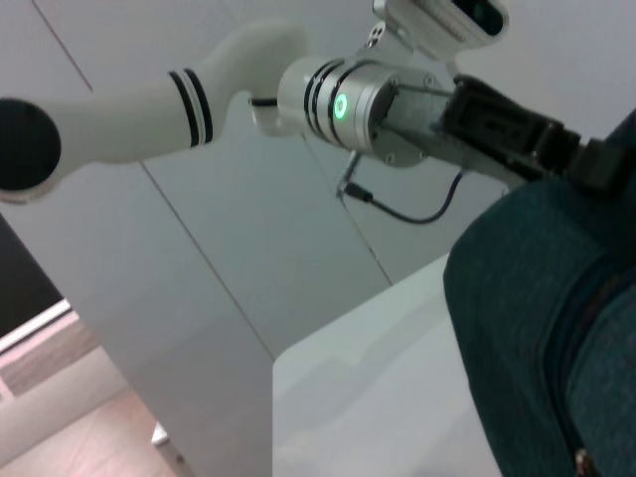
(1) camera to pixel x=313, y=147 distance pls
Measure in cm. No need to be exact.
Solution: 151
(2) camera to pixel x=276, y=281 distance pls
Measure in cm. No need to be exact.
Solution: 160
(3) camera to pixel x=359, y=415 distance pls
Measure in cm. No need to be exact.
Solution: 51
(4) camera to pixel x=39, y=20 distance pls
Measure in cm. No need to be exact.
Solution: 138
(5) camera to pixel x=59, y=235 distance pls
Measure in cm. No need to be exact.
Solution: 152
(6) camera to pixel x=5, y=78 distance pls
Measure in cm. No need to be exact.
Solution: 141
